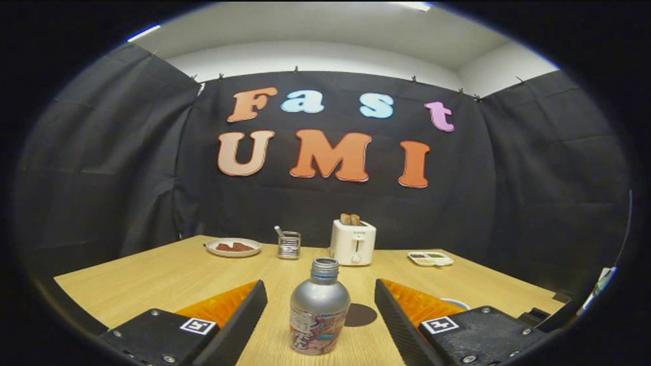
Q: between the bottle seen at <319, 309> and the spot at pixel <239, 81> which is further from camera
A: spot at pixel <239, 81>
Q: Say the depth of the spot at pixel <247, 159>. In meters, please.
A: 0.877
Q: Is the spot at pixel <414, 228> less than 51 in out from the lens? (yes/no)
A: yes
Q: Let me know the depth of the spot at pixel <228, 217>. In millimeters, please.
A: 851
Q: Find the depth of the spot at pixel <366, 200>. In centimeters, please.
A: 84.9
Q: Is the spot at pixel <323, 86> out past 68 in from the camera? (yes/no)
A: no
